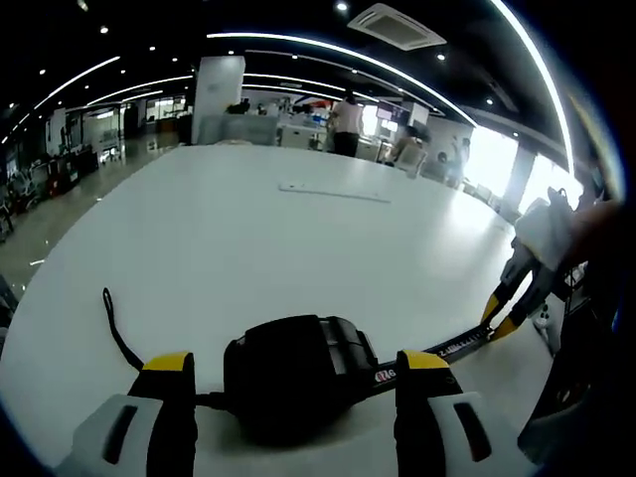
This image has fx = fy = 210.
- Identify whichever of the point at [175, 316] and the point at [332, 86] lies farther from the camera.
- The point at [332, 86]
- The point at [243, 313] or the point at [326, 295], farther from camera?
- The point at [326, 295]
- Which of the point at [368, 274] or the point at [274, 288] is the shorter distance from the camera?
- The point at [274, 288]
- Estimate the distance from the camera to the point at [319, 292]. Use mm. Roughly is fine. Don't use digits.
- Two hundred twenty-four millimetres
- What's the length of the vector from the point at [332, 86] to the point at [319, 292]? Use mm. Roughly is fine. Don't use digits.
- Six thousand three hundred nineteen millimetres
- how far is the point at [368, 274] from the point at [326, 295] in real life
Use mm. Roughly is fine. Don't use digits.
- Seventy-three millimetres
